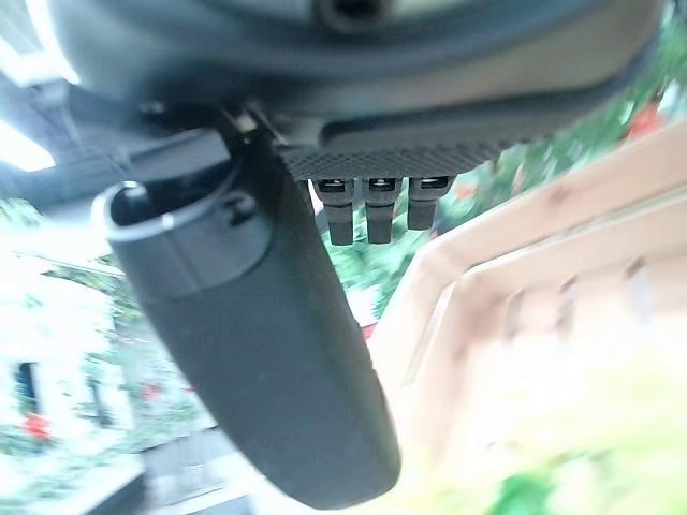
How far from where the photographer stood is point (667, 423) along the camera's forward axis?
7.63 inches

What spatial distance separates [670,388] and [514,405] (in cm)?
10.5

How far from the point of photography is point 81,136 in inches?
1.98

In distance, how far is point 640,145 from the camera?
1.000ft

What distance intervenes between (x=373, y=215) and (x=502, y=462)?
221mm

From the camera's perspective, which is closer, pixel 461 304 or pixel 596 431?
pixel 596 431

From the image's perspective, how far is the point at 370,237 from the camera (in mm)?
171

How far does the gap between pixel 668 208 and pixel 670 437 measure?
213 mm

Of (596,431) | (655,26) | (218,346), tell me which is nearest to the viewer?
(655,26)

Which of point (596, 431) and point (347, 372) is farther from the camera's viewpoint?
point (596, 431)

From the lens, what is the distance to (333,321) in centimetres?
7.2

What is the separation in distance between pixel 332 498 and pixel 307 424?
0.03 m

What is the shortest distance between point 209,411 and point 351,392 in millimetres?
33

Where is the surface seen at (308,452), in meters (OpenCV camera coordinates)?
(-0.008, 0.048, 0.083)

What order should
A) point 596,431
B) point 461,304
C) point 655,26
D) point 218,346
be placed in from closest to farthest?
point 655,26 → point 218,346 → point 596,431 → point 461,304

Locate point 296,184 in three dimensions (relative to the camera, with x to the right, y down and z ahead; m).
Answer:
(-0.009, -0.016, 0.066)

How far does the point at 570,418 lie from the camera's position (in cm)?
23.9

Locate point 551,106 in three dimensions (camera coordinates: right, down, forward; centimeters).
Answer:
(3.3, -2.5, 5.2)

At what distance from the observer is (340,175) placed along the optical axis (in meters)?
0.09

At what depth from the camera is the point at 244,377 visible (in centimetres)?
7.0

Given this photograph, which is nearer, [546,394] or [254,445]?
[254,445]

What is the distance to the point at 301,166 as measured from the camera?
7.3 centimetres

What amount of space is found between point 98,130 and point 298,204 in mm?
33
